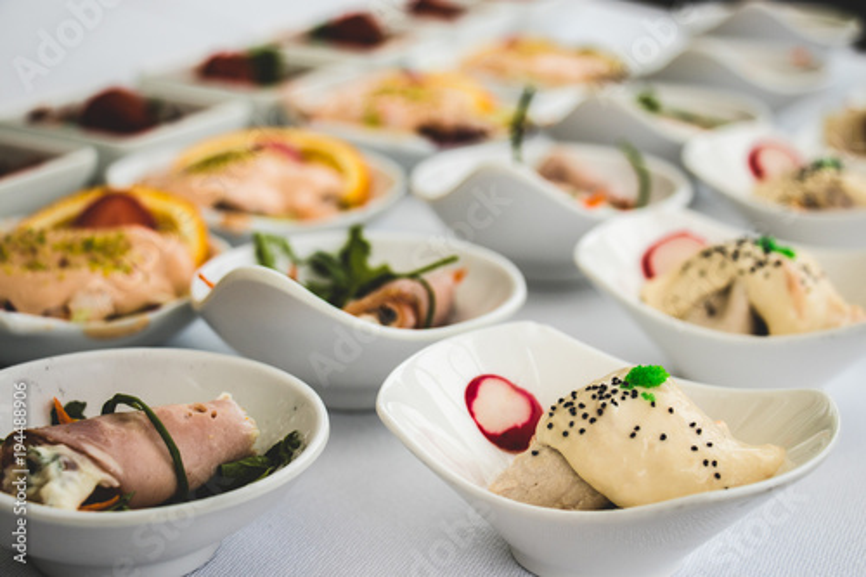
Prompt: the herb garnish at x=345, y=269 vs the sliced radish garnish at x=503, y=411, which is further away
Response: the herb garnish

Prompt: Does the seafood appetizer at x=619, y=442 lie farther from the camera than pixel x=146, y=274?
Response: no

Prompt: Which is more close to camera, pixel x=42, y=460 or the white ceramic bowl at x=336, y=331?
Response: pixel x=42, y=460

Prompt: Work out how far the rolled meat appetizer at x=411, y=300 is from the camera's viewpoint. A rough figure will do.
Response: 43 centimeters

Prompt: From this vantage point, how far off is pixel x=210, y=434? A rough figure will do.
Response: 36 centimeters

Prompt: How long would a straight line from the white ceramic bowl at x=336, y=331 to the seafood appetizer at x=619, y=442 be? A rough figure will do.
Response: 9 centimeters

